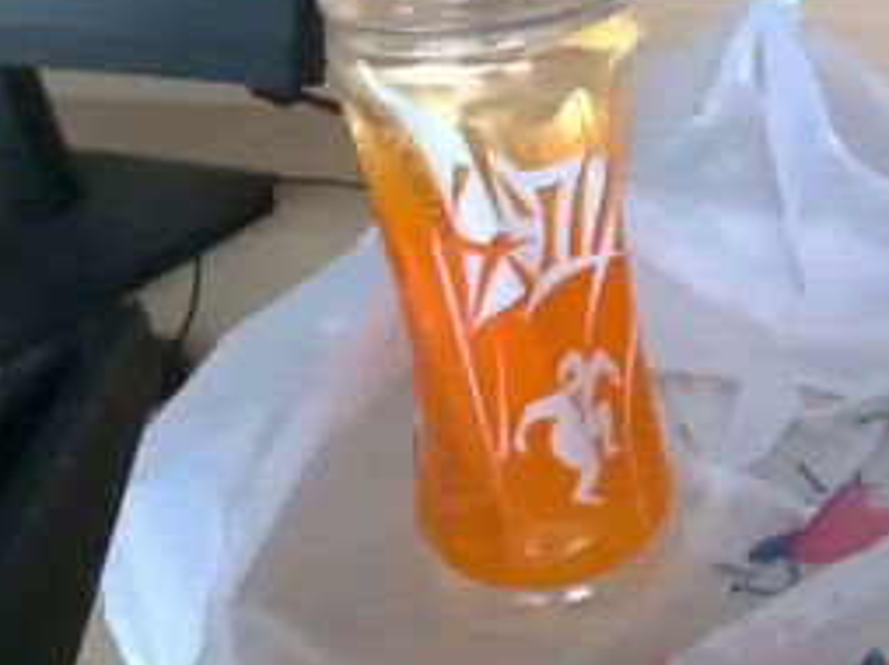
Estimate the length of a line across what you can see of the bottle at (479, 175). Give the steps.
True span ≈ 5.3 cm
Endpoints: (369, 182), (624, 167)
Apparent span = √((624 - 369)² + (182 - 167)²) = 255 px
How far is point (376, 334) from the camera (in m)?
0.28
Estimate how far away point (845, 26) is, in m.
0.53
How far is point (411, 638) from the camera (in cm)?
27.2
